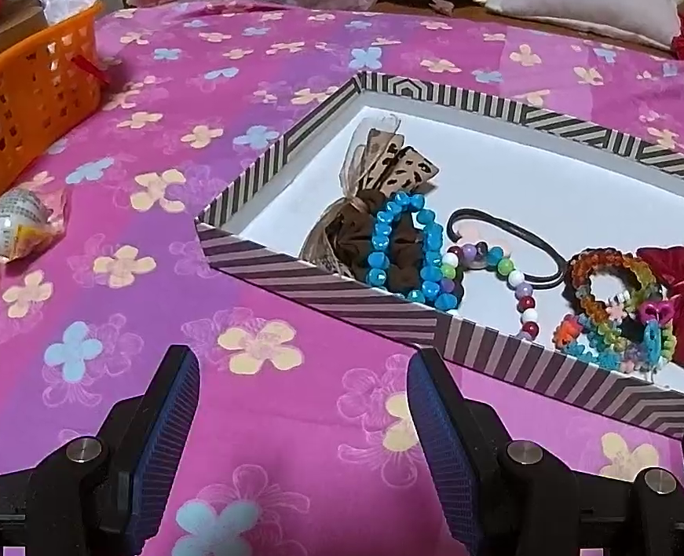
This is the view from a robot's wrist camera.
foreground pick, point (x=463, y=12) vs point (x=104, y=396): point (x=104, y=396)
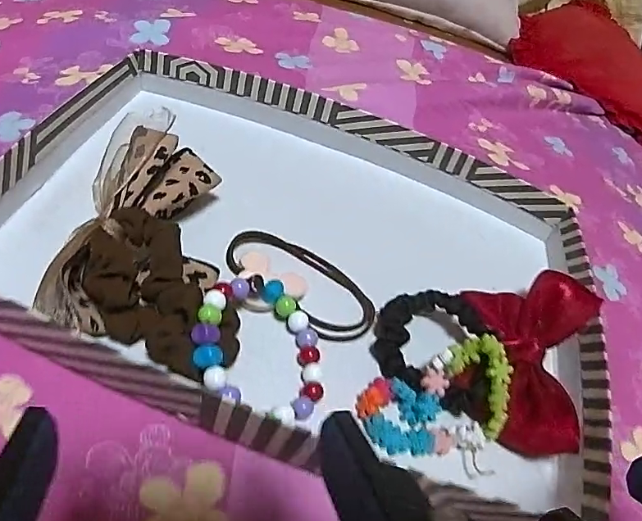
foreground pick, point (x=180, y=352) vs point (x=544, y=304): point (x=180, y=352)
